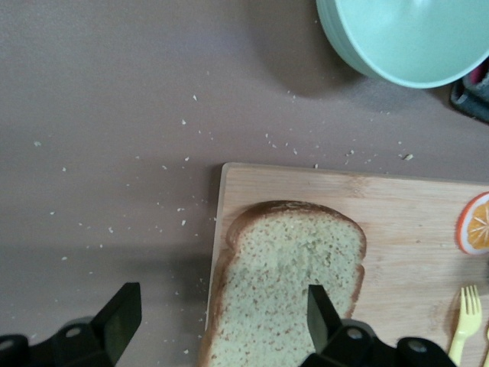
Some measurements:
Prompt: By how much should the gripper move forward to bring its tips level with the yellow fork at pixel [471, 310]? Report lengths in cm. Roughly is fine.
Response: 9

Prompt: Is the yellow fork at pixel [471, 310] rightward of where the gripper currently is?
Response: Yep

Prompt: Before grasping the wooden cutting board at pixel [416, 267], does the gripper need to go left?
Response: Nope

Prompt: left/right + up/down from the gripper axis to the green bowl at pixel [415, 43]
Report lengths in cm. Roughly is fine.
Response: right by 12, up by 15

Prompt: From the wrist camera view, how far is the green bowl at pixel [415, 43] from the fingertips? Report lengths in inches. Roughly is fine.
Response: 8

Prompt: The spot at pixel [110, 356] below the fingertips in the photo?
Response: Yep

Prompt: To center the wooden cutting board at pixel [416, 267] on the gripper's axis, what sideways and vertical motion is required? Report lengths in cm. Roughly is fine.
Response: right by 16, down by 2

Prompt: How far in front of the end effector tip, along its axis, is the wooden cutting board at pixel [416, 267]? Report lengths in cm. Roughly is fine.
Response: 8

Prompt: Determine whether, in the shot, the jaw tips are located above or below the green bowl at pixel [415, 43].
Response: Below

